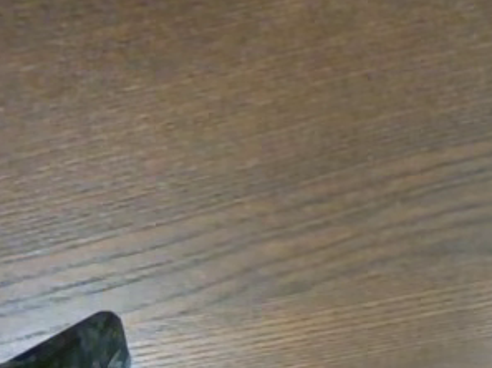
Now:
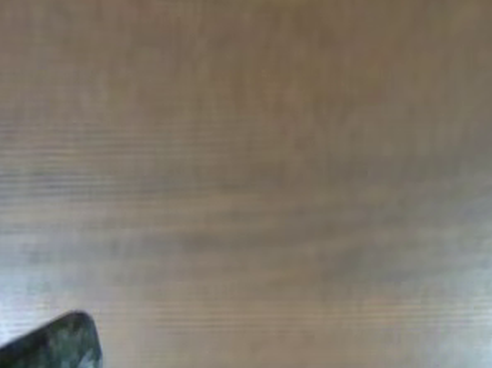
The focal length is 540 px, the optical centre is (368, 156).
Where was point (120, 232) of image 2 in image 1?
[17, 292]
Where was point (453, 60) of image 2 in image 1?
[293, 61]
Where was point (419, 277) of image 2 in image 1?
[324, 286]
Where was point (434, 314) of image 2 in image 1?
[351, 321]
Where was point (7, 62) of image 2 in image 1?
out of view
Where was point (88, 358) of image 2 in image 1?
on the gripper
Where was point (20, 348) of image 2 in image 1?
on the gripper
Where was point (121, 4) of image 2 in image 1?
out of view
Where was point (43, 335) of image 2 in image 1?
on the gripper
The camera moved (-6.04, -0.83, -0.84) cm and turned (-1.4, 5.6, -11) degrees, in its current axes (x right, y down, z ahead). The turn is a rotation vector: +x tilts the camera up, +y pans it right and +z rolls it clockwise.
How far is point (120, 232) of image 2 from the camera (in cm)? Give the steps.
Match in image 1: (17, 292)
Lens distortion: small
Without the rotation = (17, 292) rotated by (1.4, -5.6, 11) degrees = (-82, 208)
Parallax in x = -82 - 120 = -202 px
Pixels from centre = -82 - 368 = -450 px
Depth = (focal length * move right - pixels from centre * move ahead) / parallax = (540 * (-6.04) - (-450) * (-0.84)) / (-202) = (-3261.6 - 378) / (-202) = -3639.6 / (-202) = 18.0 cm
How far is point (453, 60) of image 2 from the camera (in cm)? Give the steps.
Match in image 1: (293, 61)
Lens distortion: small
Without the rotation = (293, 61) rotated by (1.4, -5.6, 11) degrees = (260, 28)
Parallax in x = 260 - 453 = -193 px
Pixels from centre = 260 - 368 = -108 px
Depth = (focal length * move right - pixels from centre * move ahead) / parallax = (540 * (-6.04) - (-108) * (-0.84)) / (-193) = (-3261.6 - 90.72) / (-193) = -3352.32 / (-193) = 17.4 cm
